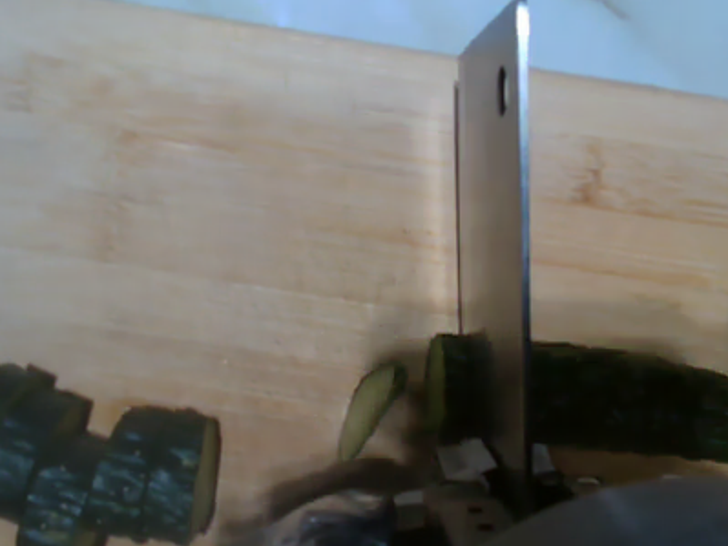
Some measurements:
1. What depth would a depth sensor at the camera report for the spot at pixel (x=639, y=174) (cm)? Number only.
25.3
2. Can you tell how far the spot at pixel (x=201, y=451) is from the camera (cm)? Number only.
22.6
3. What's the z-distance of the spot at pixel (x=196, y=249) from the camera (cm)? Number only.
24.9
4. Is the spot at pixel (x=41, y=377) more distant from the camera than 60 centimetres?
Nope.
5. the depth at the spot at pixel (x=725, y=357) (cm)? Number only.
25.5
6. What depth does the camera see the spot at pixel (x=236, y=278) at (cm)? Number only.
25.0
7. What distance is there between the spot at pixel (x=41, y=377) and the spot at pixel (x=201, y=451) (cm)? Number only.
5.7
